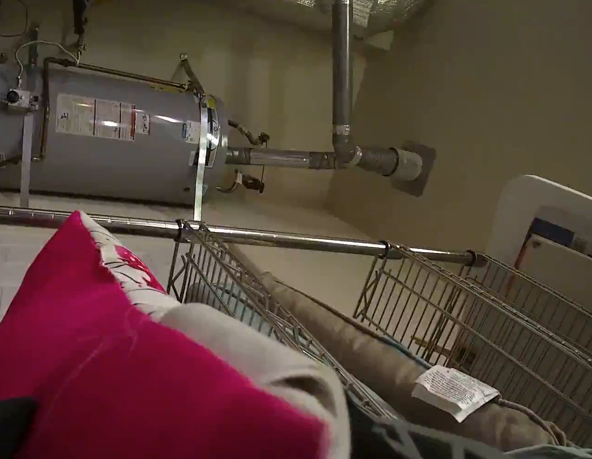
Question: hey which is further back, the point at <42, 134> or the point at <542, 223>
Answer in a sentence.
Answer: Looking at the point at <42, 134> and the point at <542, 223>, the one further back is the point at <42, 134>.

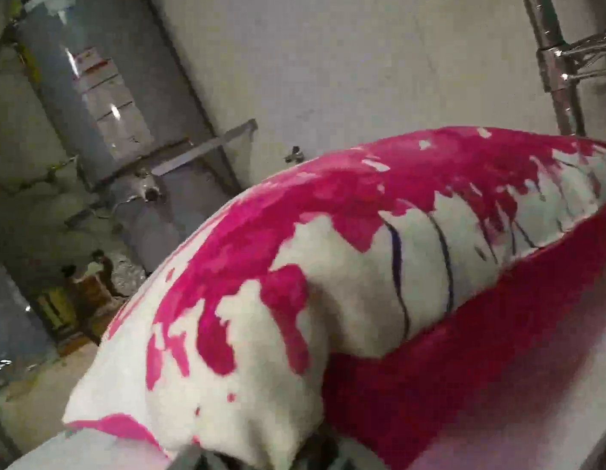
Question: hey which is further back, the cushion at <356, 268> or the point at <6, 115>
Answer in a sentence.
Answer: Looking at the cushion at <356, 268> and the point at <6, 115>, the one further back is the point at <6, 115>.

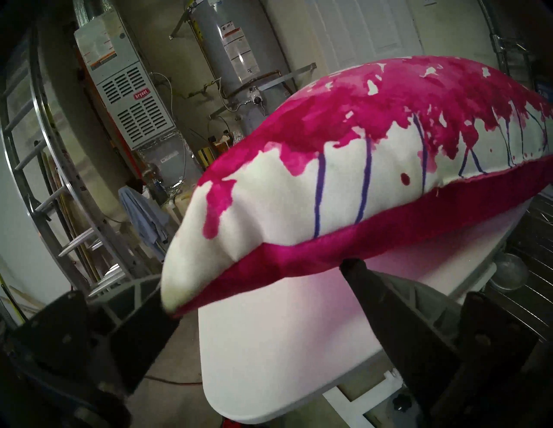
Question: hey which is further back, the cushion at <328, 179> or the point at <164, 396>
Answer in a sentence.
Answer: Looking at the cushion at <328, 179> and the point at <164, 396>, the one further back is the point at <164, 396>.

